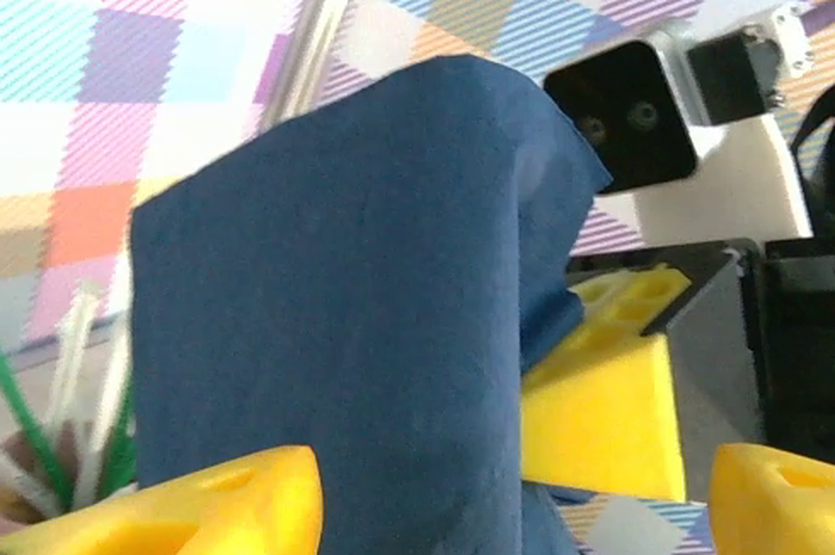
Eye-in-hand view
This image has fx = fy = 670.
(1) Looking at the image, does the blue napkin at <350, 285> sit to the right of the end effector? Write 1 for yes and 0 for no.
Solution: 0
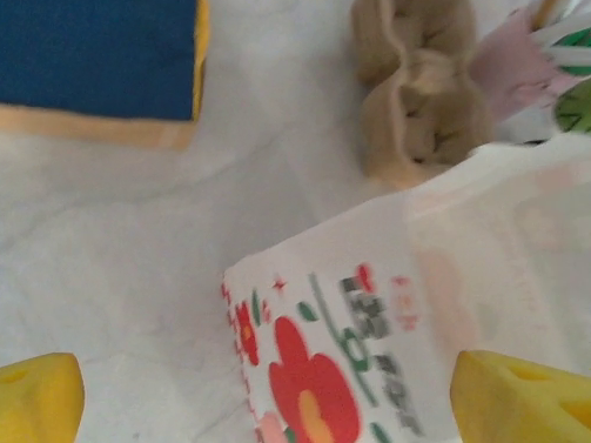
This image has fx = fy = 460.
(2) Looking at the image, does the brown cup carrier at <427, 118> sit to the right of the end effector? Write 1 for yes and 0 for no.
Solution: 1
